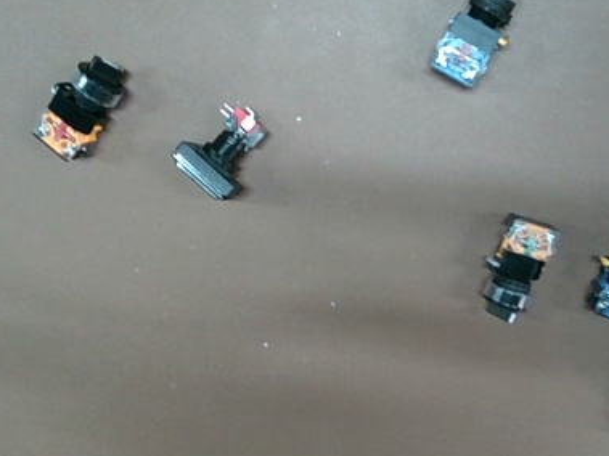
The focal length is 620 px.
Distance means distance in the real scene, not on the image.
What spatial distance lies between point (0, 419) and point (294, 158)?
1.209 ft

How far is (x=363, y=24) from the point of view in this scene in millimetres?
452

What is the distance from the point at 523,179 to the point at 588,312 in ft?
0.385

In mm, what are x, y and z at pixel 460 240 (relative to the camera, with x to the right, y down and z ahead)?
(119, 10, 469)

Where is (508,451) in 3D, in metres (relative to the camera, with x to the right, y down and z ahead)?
(0.172, 0.188, 0.496)

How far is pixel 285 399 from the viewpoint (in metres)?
0.521

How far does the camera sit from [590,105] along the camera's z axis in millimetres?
435

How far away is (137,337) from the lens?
0.533 metres

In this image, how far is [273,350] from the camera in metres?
0.514

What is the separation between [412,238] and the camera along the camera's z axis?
47.5 cm

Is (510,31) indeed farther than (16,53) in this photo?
No

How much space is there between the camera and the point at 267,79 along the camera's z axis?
471 millimetres

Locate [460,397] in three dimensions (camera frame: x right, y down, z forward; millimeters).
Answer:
(128, 139, 494)

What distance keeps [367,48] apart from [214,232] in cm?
18.1

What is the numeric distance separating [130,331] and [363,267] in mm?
207

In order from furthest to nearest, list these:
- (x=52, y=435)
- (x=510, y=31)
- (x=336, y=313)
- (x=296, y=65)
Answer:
(x=52, y=435)
(x=336, y=313)
(x=296, y=65)
(x=510, y=31)

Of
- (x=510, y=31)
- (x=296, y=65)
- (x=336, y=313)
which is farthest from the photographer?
(x=336, y=313)

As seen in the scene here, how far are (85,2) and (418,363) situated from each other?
0.373m

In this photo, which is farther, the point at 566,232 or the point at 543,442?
the point at 543,442

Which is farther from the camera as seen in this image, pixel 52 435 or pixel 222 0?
pixel 52 435

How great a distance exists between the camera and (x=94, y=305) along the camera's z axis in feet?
1.750

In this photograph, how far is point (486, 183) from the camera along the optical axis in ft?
1.502

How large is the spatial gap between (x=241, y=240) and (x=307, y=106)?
0.115 metres
